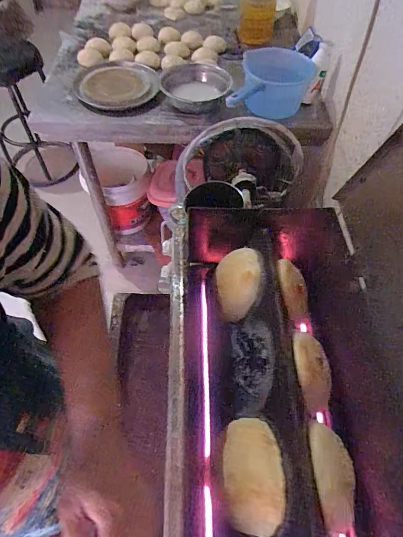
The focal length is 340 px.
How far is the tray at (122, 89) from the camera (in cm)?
95.3
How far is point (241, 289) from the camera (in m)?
0.60
